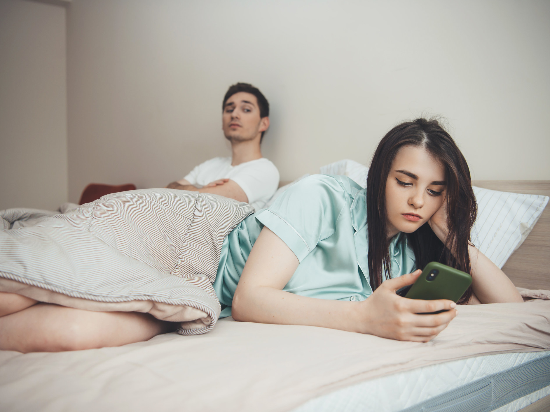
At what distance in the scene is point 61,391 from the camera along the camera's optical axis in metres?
0.45

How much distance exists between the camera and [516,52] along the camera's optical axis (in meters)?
1.17

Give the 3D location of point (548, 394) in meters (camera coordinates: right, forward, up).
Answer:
(0.64, 0.85, -0.44)

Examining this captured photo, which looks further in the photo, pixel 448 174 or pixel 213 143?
pixel 213 143

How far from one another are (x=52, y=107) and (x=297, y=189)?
13.3ft

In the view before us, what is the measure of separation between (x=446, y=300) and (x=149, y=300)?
1.67 feet

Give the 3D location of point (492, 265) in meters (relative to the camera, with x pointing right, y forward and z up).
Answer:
(0.56, 0.94, -0.15)

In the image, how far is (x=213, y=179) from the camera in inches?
80.0

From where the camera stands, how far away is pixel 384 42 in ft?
4.88

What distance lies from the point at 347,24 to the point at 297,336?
1.45 m

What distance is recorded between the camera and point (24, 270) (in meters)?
0.56

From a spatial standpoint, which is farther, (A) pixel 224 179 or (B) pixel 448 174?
(A) pixel 224 179

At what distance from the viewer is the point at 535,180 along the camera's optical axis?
1111mm

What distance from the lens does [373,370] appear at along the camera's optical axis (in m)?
0.56

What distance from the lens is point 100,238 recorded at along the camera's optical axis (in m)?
0.72

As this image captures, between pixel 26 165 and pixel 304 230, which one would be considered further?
pixel 26 165

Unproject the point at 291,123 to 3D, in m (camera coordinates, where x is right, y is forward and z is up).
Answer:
(0.09, 1.89, 0.44)

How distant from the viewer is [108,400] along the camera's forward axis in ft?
1.44

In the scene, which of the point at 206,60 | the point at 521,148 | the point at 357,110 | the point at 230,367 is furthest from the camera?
the point at 206,60

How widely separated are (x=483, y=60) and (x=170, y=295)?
1254 millimetres

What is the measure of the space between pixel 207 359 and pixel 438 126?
2.45 ft

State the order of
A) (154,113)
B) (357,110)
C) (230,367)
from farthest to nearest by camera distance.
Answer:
1. (154,113)
2. (357,110)
3. (230,367)

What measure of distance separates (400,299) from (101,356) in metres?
0.50
